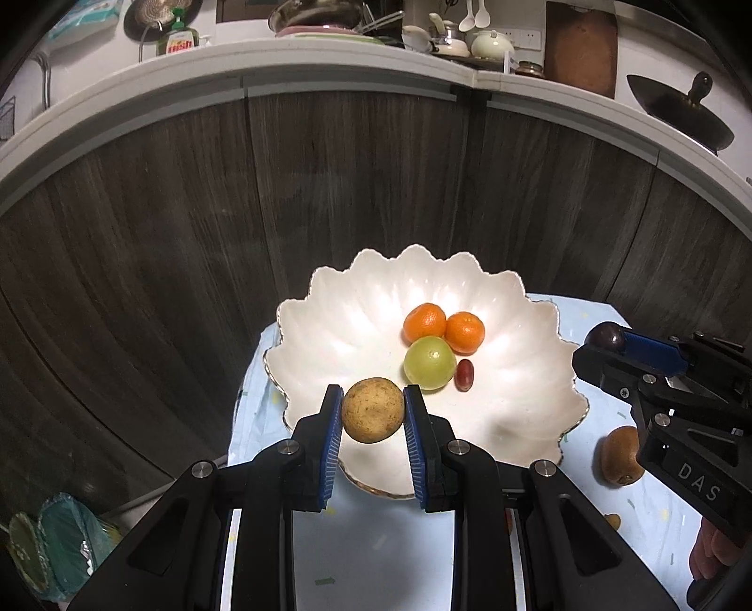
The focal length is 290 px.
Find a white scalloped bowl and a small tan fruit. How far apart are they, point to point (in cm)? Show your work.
White scalloped bowl: at (340, 333), depth ≈ 29.9 cm
Small tan fruit: at (374, 402), depth ≈ 10.2 cm
Gap in the image plane ≈ 3.7 cm
Depth gap = 29.9 - 10.2 = 19.7 cm
Total distance = sqrt(gap in the image plane^2 + depth gap^2) = sqrt(3.7^2 + 19.7^2) = 20.0 cm
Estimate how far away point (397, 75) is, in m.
0.33
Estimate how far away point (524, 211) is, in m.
0.48
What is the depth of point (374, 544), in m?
0.17
